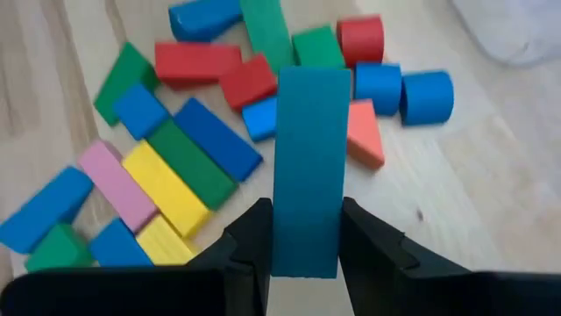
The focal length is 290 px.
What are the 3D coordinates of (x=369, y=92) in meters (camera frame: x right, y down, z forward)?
(0.059, -0.045, 0.192)

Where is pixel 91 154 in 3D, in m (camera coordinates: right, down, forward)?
(-0.146, -0.004, 0.217)

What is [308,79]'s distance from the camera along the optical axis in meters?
0.09

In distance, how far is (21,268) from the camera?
21.6 cm

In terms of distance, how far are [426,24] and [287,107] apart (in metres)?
0.19

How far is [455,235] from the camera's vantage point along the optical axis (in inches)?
7.23

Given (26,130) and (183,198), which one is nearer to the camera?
(183,198)

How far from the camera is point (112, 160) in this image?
213 millimetres

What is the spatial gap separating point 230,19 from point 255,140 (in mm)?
107

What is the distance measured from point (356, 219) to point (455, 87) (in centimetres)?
17.4

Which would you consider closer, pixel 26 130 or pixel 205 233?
pixel 205 233

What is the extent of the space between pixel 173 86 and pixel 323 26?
12.5 centimetres

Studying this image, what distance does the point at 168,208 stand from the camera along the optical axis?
0.20 m

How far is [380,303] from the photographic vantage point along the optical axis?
0.222 feet

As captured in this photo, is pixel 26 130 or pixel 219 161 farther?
pixel 26 130

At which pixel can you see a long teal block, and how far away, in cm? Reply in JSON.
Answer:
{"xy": [308, 158], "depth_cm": 9.6}

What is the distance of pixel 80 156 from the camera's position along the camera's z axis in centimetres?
23.1

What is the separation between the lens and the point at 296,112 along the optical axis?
0.311 feet
